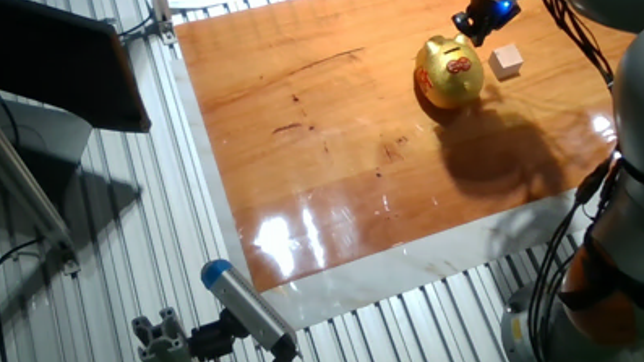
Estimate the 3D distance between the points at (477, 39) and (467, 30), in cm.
5.2
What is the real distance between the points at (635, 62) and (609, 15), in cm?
13.7
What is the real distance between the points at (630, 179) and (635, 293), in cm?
15.5
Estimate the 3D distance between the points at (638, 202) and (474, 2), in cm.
49.0
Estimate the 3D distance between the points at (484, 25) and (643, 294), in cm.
54.4
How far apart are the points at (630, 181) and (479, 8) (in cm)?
47.0
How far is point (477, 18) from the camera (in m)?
1.26
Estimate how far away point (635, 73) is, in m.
0.74
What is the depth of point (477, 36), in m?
1.31
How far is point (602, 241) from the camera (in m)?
0.93
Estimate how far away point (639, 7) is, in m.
0.84
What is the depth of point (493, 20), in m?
1.28
